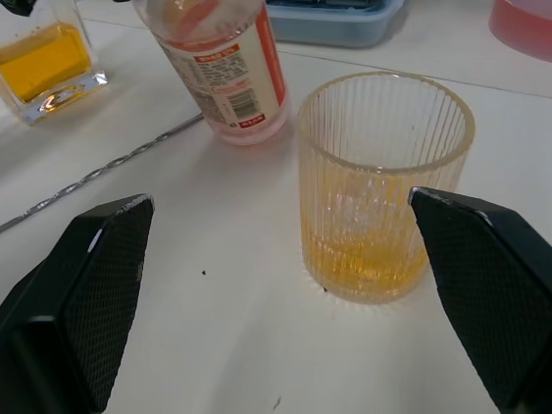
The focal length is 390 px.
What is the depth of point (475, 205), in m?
0.079
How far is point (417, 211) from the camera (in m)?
0.103
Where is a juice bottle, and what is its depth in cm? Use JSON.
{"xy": [221, 46], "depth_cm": 19.8}
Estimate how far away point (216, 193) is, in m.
0.262
